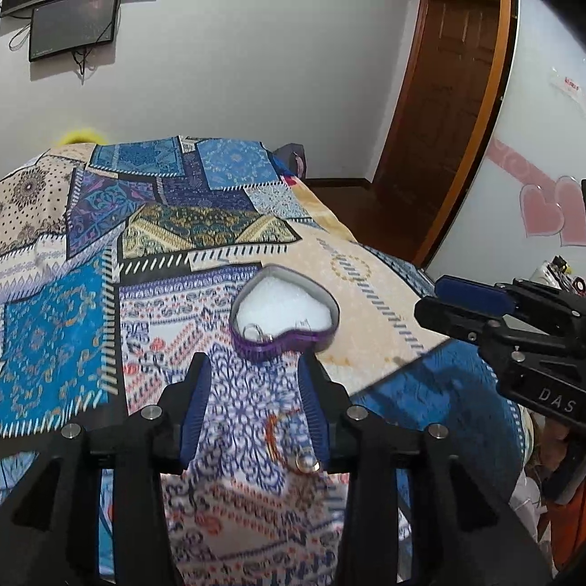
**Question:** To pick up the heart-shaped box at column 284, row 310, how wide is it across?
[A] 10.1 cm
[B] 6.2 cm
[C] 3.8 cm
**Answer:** A

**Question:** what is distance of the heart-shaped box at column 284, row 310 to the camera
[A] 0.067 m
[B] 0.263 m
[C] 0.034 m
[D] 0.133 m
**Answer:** B

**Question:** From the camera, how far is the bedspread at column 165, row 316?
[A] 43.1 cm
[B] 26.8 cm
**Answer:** B

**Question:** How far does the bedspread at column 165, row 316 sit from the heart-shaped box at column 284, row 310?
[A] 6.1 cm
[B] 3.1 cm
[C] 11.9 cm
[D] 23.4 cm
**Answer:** C

